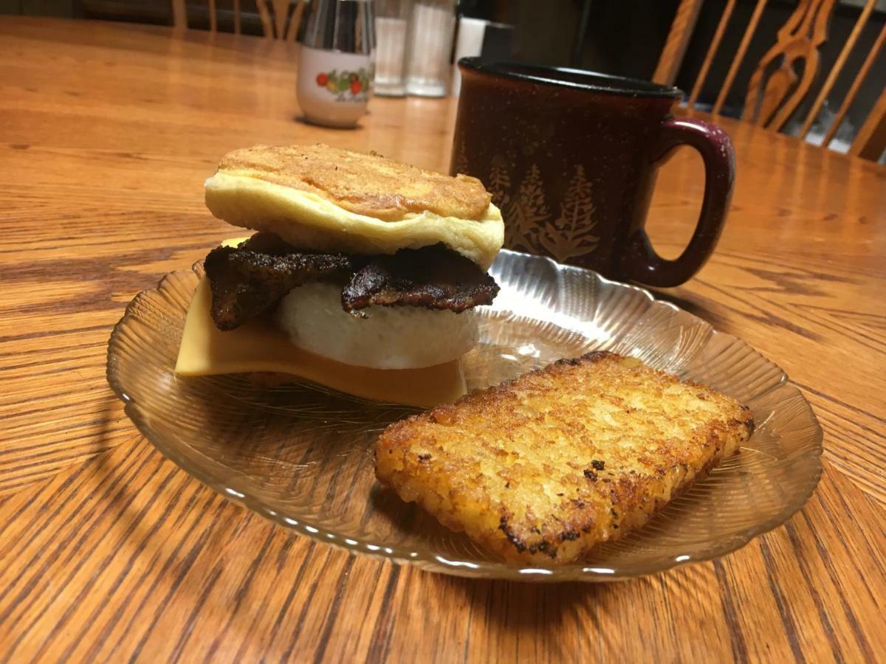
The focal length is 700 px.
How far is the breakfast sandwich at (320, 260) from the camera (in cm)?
20.5
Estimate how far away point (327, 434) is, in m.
0.178
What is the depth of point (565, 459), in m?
0.165
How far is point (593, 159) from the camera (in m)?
0.294
